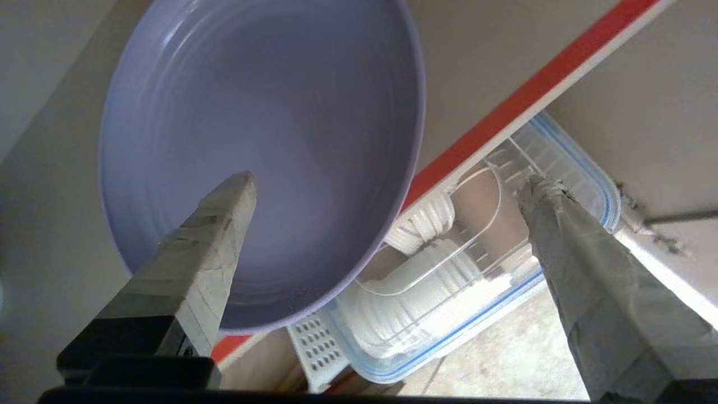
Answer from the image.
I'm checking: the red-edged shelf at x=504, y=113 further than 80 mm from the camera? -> yes
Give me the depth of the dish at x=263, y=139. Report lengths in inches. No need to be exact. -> 8 in
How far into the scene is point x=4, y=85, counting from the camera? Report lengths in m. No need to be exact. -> 0.27 m
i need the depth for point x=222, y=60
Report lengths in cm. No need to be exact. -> 23 cm
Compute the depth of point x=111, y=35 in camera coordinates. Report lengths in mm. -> 274 mm
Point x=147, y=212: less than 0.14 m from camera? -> no
